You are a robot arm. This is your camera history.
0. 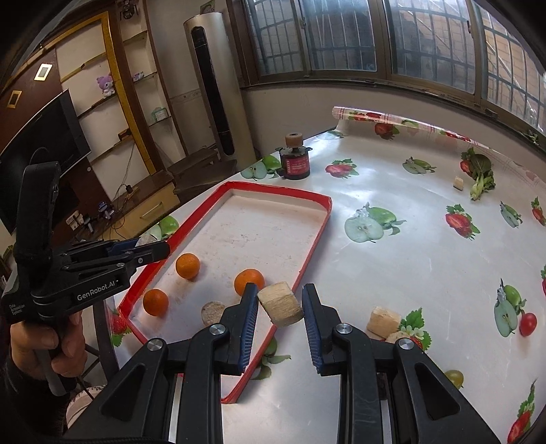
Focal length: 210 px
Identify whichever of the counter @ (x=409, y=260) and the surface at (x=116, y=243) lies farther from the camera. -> counter @ (x=409, y=260)
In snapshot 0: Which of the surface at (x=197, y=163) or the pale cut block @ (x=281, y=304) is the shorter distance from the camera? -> pale cut block @ (x=281, y=304)
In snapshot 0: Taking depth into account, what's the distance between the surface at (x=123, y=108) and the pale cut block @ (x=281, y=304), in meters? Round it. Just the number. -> 2.10
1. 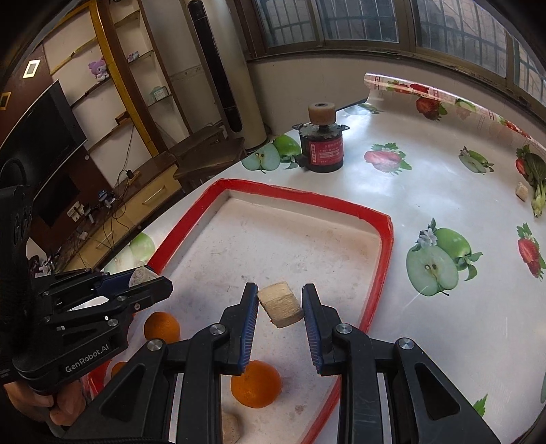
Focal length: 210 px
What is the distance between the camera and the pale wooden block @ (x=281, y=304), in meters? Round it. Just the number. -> 0.10
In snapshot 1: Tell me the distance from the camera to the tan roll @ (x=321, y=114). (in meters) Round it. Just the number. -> 0.21
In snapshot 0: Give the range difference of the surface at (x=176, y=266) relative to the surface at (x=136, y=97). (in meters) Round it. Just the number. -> -0.96
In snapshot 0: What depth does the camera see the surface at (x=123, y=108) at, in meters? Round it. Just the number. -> 1.21
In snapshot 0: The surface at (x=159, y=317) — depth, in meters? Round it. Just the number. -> 0.23
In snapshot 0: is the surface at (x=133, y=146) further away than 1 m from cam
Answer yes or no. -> yes
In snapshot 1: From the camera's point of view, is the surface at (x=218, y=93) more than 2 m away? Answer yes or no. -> no
